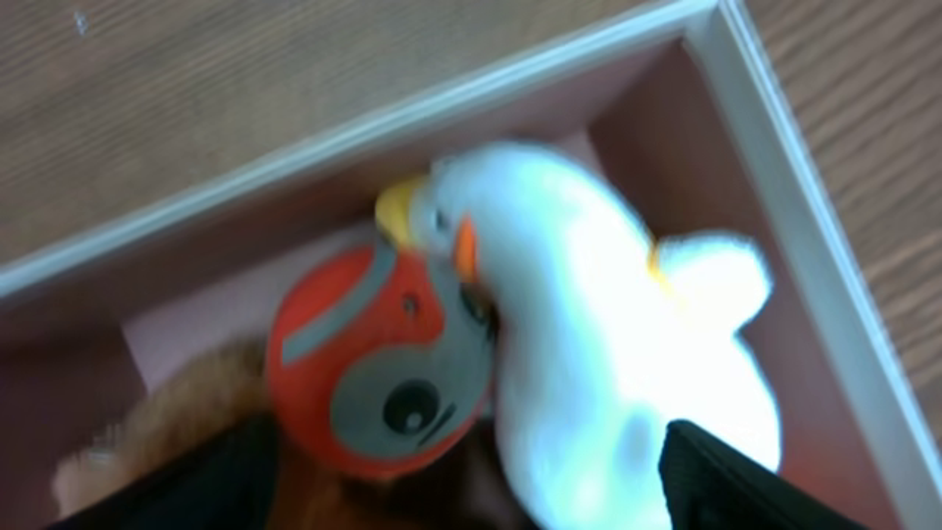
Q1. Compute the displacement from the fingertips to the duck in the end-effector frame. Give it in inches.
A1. 1.5 in to the right; 0.5 in up; 1.1 in forward.

